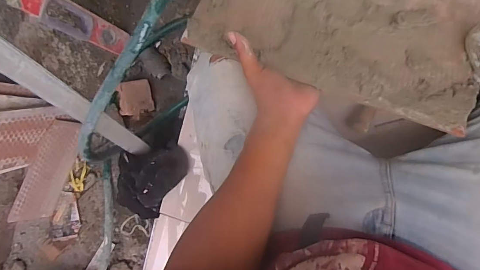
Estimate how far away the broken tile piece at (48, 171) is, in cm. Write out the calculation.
Edge pixels: (69, 120), (26, 222)
Real span ~ 26.0 cm
Span in pixels = sqrt((69 - 26)**2 + (222 - 120)**2) = 111 px
Focal length ~ 340 px
Distance from the camera = focal length * real span / span in pixels = 340 * 26.0 / 111 = 79.6 cm
